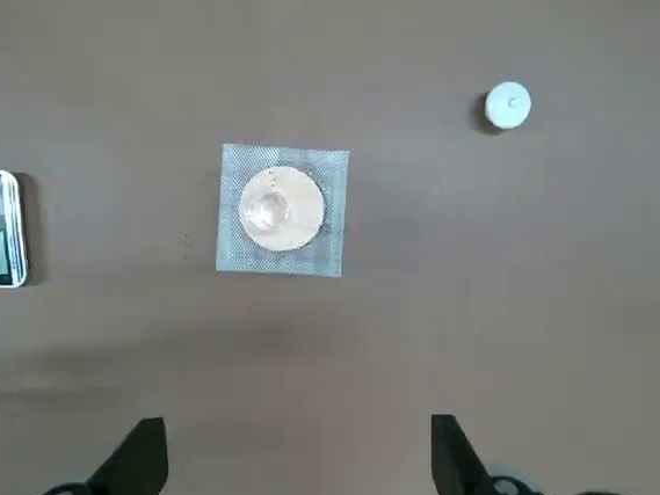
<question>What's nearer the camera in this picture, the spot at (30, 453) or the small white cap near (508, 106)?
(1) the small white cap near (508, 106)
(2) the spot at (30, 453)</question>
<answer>1</answer>
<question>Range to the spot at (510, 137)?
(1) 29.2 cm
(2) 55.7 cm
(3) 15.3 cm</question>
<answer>2</answer>
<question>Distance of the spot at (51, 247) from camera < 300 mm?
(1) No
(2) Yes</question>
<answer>1</answer>
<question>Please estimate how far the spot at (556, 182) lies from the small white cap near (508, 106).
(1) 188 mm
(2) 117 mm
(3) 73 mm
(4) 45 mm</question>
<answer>2</answer>
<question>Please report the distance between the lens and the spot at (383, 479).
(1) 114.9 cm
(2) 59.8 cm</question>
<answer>2</answer>
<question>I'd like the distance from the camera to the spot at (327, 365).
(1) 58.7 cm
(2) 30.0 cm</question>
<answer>1</answer>
